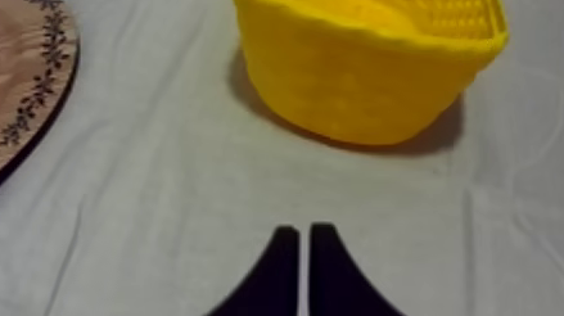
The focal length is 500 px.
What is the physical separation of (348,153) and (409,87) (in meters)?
0.073

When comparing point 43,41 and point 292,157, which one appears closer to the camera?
point 292,157

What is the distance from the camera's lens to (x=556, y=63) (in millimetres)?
464

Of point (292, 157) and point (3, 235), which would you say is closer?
point (3, 235)

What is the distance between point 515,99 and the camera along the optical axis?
0.412m

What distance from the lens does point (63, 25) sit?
38.0 centimetres

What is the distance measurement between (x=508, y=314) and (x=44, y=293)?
0.908ft

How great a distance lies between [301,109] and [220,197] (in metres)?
0.079

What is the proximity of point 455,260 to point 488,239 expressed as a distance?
3.3cm

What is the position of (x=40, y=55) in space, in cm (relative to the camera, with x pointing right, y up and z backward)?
(-19.3, 7.9, -35.7)

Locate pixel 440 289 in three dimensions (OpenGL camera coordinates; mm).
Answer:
(95, -81, -285)

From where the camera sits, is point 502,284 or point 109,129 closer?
point 502,284

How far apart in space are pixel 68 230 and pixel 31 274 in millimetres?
36

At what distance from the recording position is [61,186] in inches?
11.71

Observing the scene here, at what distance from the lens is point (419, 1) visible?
44.3cm

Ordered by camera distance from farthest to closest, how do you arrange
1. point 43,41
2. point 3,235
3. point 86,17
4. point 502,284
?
1. point 86,17
2. point 43,41
3. point 502,284
4. point 3,235

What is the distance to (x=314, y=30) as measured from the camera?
0.877ft

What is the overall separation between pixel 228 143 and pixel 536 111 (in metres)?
0.276

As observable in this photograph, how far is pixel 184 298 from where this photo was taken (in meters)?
0.264

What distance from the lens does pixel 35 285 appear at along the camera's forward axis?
253 mm

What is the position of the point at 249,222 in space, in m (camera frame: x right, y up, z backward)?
(-0.019, -0.039, -0.300)

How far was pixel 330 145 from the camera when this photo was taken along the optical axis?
348mm

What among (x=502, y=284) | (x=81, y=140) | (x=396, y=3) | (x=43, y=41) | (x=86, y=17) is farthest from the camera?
(x=396, y=3)
